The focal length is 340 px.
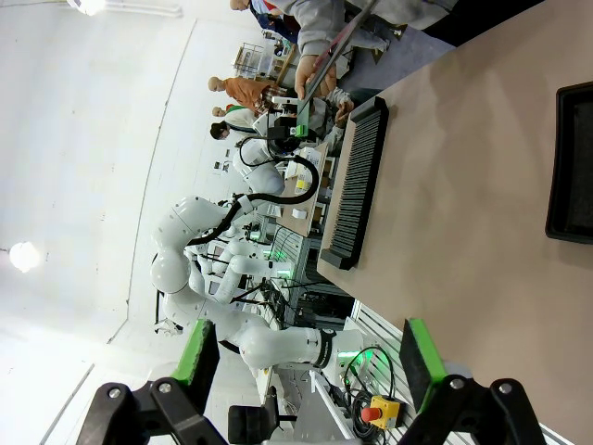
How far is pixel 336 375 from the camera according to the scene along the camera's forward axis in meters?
0.988

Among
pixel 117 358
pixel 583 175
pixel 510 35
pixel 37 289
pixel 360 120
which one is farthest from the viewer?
pixel 37 289

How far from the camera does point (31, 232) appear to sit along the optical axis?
13.865 ft

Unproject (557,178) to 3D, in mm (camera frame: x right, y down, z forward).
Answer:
(303, -61, 304)

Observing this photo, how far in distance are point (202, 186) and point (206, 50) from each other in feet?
7.458

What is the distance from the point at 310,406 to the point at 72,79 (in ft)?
18.740

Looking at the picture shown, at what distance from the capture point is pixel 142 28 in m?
4.409

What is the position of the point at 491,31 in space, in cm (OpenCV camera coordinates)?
(36.1, -37.2, 47.0)

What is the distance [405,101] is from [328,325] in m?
1.820

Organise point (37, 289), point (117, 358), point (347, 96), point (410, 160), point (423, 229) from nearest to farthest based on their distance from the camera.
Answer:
1. point (423, 229)
2. point (410, 160)
3. point (347, 96)
4. point (117, 358)
5. point (37, 289)

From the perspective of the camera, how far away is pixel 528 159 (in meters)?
0.383

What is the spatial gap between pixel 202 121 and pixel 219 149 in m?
0.525

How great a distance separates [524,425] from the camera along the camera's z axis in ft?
0.238

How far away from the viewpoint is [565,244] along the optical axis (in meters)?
0.307

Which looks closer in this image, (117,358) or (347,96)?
(347,96)

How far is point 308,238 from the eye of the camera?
6.800 ft

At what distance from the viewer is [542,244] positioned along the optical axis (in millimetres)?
344

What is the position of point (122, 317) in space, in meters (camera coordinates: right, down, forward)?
(-2.843, 1.410, 4.789)

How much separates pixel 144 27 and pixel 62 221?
11.266 feet

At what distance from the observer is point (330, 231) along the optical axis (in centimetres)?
108.9

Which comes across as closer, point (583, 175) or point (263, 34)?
point (583, 175)

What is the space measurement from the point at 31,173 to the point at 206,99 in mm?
3165
